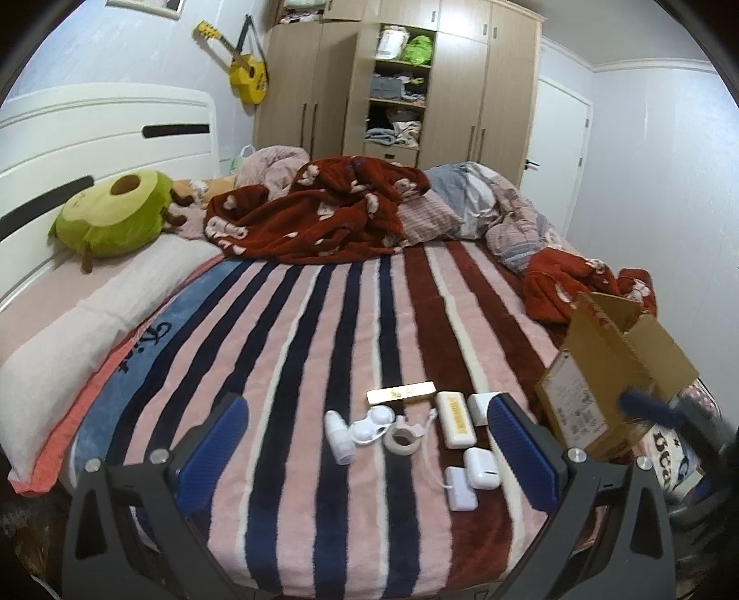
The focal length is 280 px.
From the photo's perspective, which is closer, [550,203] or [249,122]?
[249,122]

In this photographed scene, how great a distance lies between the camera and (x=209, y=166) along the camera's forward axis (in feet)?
3.839

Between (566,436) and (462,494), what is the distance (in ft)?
0.556

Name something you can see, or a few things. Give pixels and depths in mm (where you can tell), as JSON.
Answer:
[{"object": "white rounded earbud-style case", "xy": [481, 467], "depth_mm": 260}, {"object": "thin cord", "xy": [428, 455]}, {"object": "yellow label", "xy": [456, 419], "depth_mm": 324}, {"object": "open brown cardboard box", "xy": [614, 369]}]

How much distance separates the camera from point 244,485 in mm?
235

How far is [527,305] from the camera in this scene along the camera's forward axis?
575 mm

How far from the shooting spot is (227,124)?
139.4 centimetres

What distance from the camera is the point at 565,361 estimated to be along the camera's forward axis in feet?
1.027

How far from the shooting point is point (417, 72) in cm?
155.3

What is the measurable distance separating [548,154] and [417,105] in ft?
5.074

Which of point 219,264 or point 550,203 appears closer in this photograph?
point 219,264

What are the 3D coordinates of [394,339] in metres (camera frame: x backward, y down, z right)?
(-0.461, 0.044, 0.042)

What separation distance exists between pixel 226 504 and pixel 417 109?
238.1 cm

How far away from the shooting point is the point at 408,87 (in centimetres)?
163.2

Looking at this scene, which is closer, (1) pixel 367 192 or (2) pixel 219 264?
(2) pixel 219 264

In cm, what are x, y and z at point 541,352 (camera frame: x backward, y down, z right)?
(-45.5, 7.4, 32.2)

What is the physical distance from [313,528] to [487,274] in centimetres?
73.5

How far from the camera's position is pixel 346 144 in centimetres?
152.6
